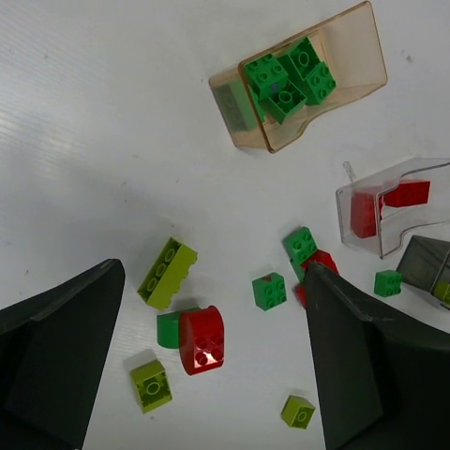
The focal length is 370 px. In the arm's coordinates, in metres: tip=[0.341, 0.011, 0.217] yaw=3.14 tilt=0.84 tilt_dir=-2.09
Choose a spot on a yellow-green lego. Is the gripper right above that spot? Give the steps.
Yellow-green lego: pixel (160, 285)
Going straight down, the gripper lands at: (104, 210)
Gap right in the image ≈ 0.040 m
Gap up in the image ≈ -0.067 m
Image right, in the arm's axes = (cos(yaw), sin(yaw)) = (cos(3.14), sin(3.14)) = (-1.000, 0.002)
Image up, in the arm's axes = (-sin(yaw), cos(yaw)) = (-0.002, -1.000)
Move = gap right × image right + gap up × image up = 0.040 × (-1.000, 0.002) + (-0.067) × (-0.002, -1.000) = (-0.040, 0.067) m
Target = tip + move = (0.341, 0.011) + (-0.040, 0.067) = (0.301, 0.078) m
Length of the move = √((-0.040)² + 0.067²) = 0.078 m
Lined up (within 0.02 m)? 0.078 ≥ 0.02, so no
